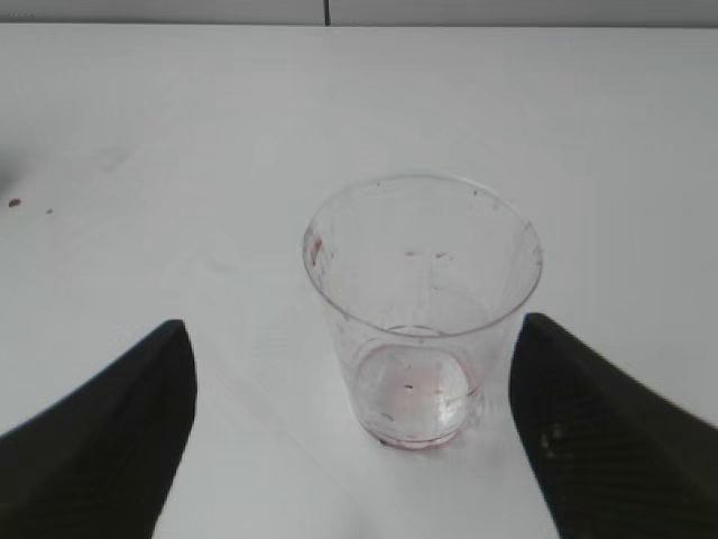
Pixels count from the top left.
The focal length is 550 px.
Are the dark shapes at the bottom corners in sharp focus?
No, they look blurry.
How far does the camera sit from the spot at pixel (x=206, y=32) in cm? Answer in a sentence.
It's about 47.2 cm away.
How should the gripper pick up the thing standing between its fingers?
Close gently around its sides and keep it upright, since squeezing too hard could damage it.
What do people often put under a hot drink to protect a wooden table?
A coaster
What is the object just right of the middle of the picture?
It is a clear, see-through cup that is wider at the top than at the bottom.
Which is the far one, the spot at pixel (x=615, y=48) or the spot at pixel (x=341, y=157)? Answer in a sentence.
It would be the spot at pixel (x=615, y=48).
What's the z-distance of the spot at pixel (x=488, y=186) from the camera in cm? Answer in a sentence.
The camera is 32.0 cm from the spot at pixel (x=488, y=186).
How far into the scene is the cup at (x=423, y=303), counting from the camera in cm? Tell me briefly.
Approximately 25.6 cm.
